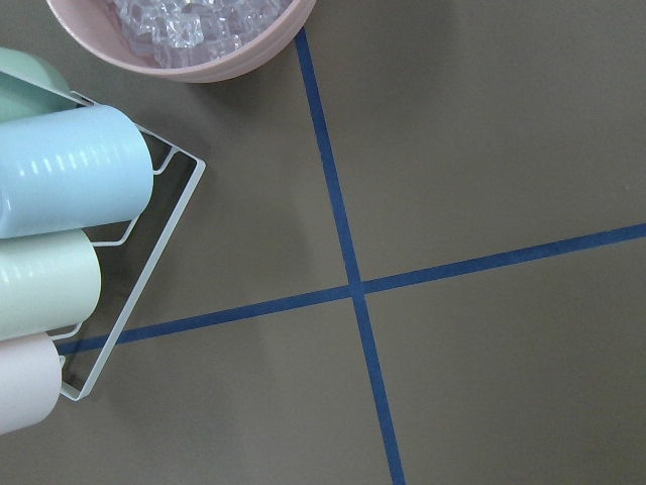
Operator: Find the difference in distance from the camera, the cup rack at (144, 279) versus the pink ice bowl at (192, 31). (in cm)
Robot: 7.3 cm
Operator: depth of the surface at (117, 120)
(in cm)
Robot: 28.2 cm
Operator: From where this photo was taken, how far away is the surface at (404, 331), in cm?
Robot: 36.2 cm
Operator: what depth is the surface at (288, 352) at
(in cm)
Robot: 37.6 cm
Operator: The surface at (318, 324) is how far from the camera, in cm?
Robot: 37.2 cm
Operator: Tell me the distance from the viewpoint to the surface at (30, 286). (in cm)
Robot: 27.3 cm
Operator: How long would a straight line from the cup rack at (144, 279) to the surface at (345, 341) be, in cm?
Robot: 17.4 cm
Operator: What distance separates the surface at (409, 460) from the camera, in cm?
Robot: 36.2 cm
